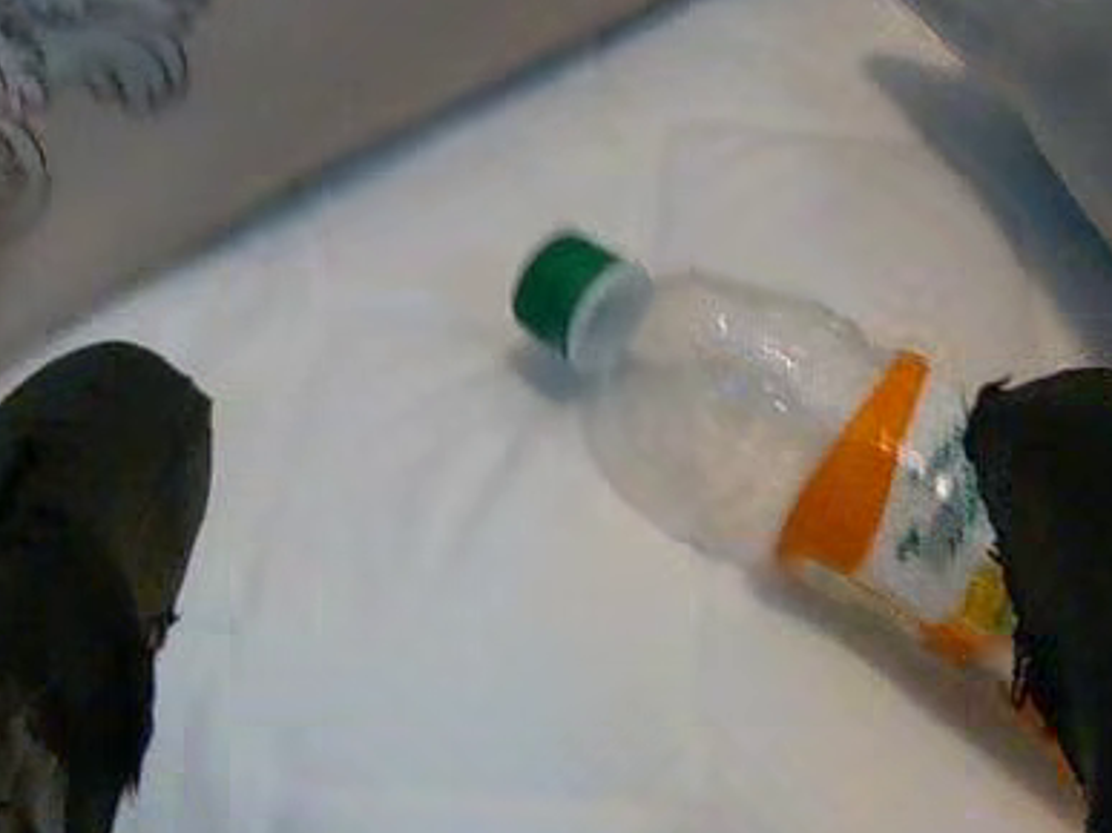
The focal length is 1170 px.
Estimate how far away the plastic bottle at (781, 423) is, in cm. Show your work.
Physical span ≈ 6.8 cm
Edges: (722, 559), (831, 312)
Apparent span = √((831 - 722)² + (559 - 312)²) = 270 px
Distance from the camera = focal length · physical span / apparent span = 1170 · 6.8 / 270 = 29.5 cm
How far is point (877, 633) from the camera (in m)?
0.286
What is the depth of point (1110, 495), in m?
0.082
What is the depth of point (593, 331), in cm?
29.3
